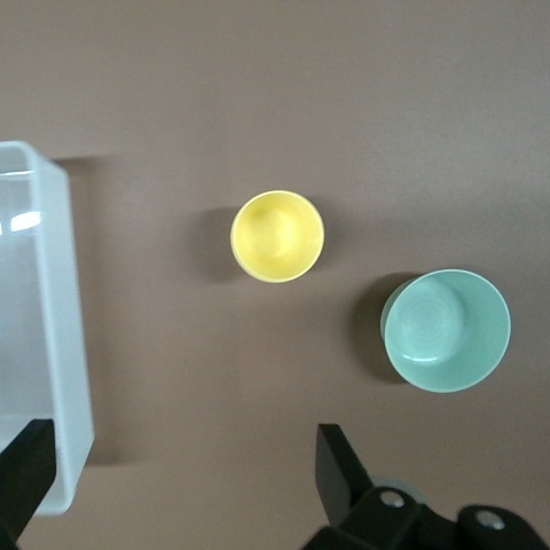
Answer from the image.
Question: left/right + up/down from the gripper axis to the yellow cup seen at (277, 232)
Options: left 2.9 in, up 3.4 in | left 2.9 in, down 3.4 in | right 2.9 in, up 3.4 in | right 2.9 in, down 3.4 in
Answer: right 2.9 in, up 3.4 in

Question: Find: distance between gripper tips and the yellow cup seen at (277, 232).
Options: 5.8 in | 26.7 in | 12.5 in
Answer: 12.5 in

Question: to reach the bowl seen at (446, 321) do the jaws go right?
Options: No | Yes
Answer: Yes

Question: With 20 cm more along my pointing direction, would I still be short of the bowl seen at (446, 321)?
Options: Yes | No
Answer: Yes

